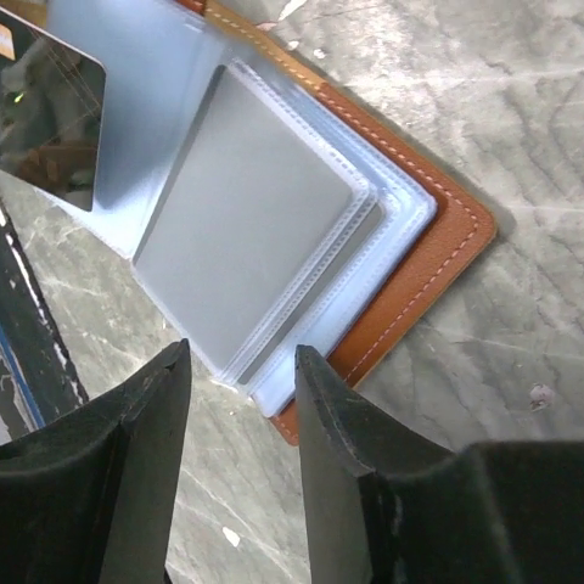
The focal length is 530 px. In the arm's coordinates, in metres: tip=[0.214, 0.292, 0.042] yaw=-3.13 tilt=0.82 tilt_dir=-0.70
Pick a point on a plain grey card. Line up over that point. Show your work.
Plain grey card: pixel (256, 200)
Spot straight below the gripper: (282, 331)
Gap right in the image ≈ -0.009 m
Gap up in the image ≈ 0.040 m
Image right, in the arm's axes = (cos(yaw), sin(yaw)) = (cos(-3.13), sin(-3.13)) = (-1.000, -0.012)
Image up, in the arm's axes = (-sin(yaw), cos(yaw)) = (0.012, -1.000)
Move = gap right × image right + gap up × image up = -0.009 × (-1.000, -0.012) + 0.040 × (0.012, -1.000) = (0.009, -0.040) m
New position = tip + move = (0.214, 0.292) + (0.009, -0.040) = (0.223, 0.252) m
Distance to move = √(0.009² + (-0.040)²) = 0.041 m
Lined up to begin with (within 0.02 m)? 0.041 ≥ 0.02, so no
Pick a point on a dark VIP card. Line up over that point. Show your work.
Dark VIP card: pixel (16, 84)
Spot straight below the gripper: (282, 331)
Gap right in the image ≈ -0.055 m
Gap up in the image ≈ 0.072 m
Image right, in the arm's axes = (cos(yaw), sin(yaw)) = (cos(-3.13), sin(-3.13)) = (-1.000, -0.012)
Image up, in the arm's axes = (-sin(yaw), cos(yaw)) = (0.012, -1.000)
Move = gap right × image right + gap up × image up = -0.055 × (-1.000, -0.012) + 0.072 × (0.012, -1.000) = (0.056, -0.071) m
New position = tip + move = (0.214, 0.292) + (0.056, -0.071) = (0.270, 0.221) m
Distance to move = √(0.056² + (-0.071)²) = 0.090 m
Lined up to begin with (within 0.02 m)? 0.090 ≥ 0.02, so no
